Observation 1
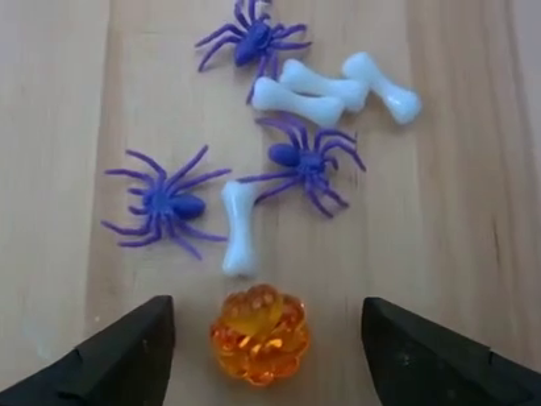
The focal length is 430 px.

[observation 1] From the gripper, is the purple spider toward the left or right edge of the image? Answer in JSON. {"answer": "left"}
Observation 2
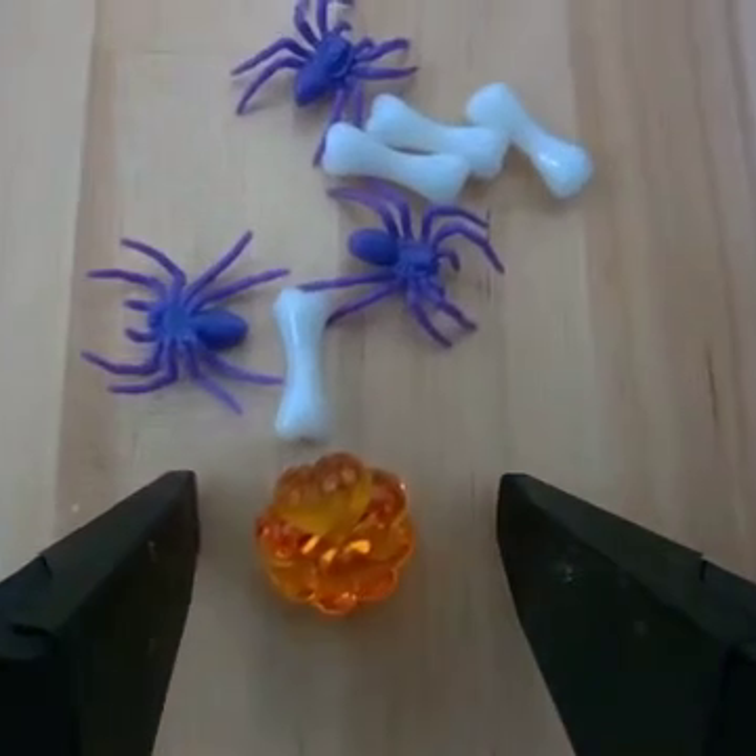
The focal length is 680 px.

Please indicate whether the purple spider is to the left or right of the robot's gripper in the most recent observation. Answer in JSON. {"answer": "left"}
